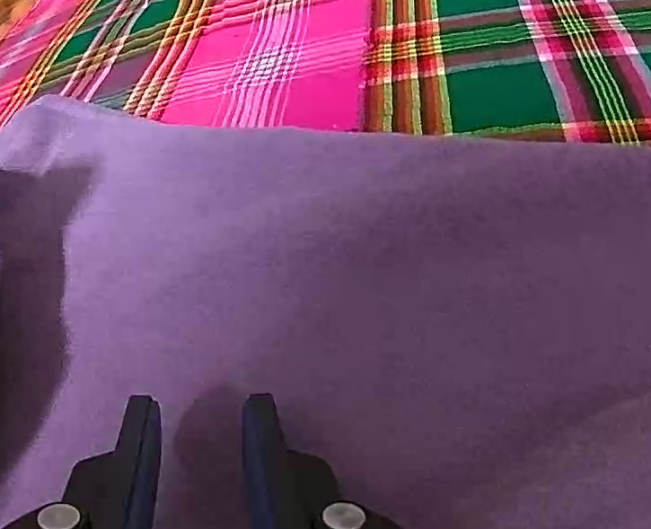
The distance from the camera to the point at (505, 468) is 10 cm.
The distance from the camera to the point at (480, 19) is 21 cm.
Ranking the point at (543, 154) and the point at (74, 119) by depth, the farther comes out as the point at (74, 119).
